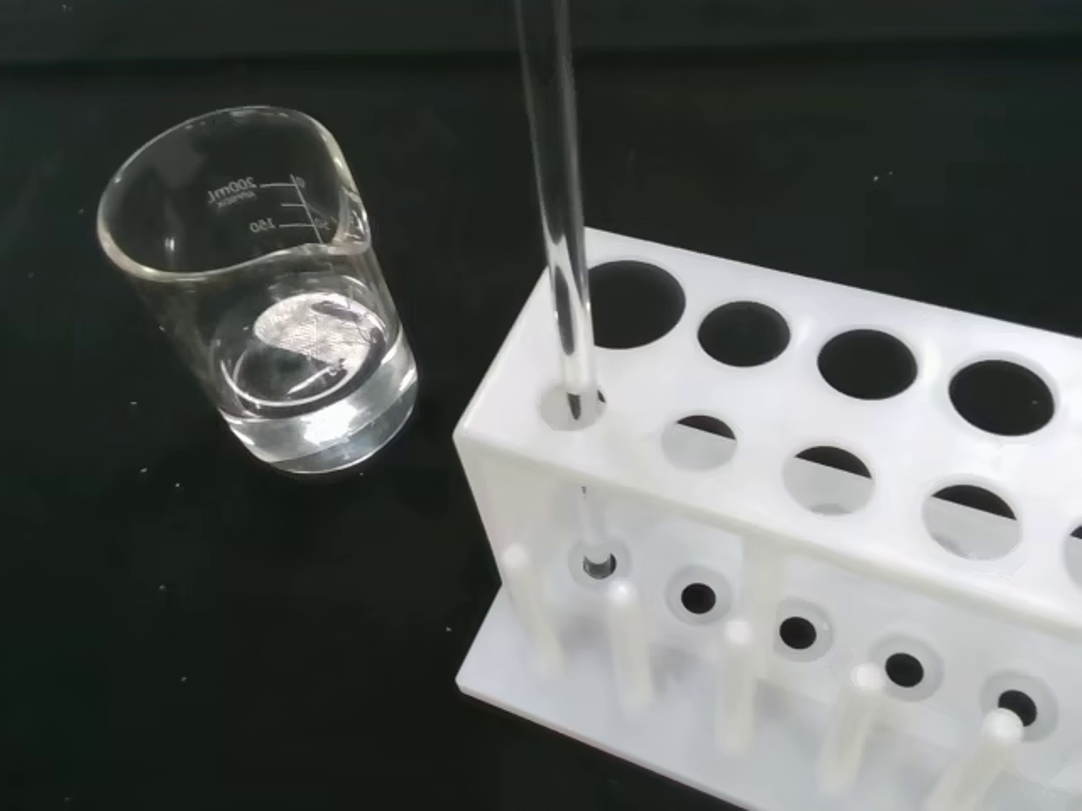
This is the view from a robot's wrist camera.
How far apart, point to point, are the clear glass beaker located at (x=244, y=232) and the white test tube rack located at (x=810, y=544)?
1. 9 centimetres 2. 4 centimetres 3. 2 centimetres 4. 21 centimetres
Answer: 4
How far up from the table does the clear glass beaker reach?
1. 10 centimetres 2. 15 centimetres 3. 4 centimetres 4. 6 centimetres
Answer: 1
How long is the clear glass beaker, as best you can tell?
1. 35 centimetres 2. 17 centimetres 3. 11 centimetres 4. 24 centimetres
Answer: 3
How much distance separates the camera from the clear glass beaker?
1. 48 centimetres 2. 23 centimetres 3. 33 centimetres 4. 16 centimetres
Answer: 3
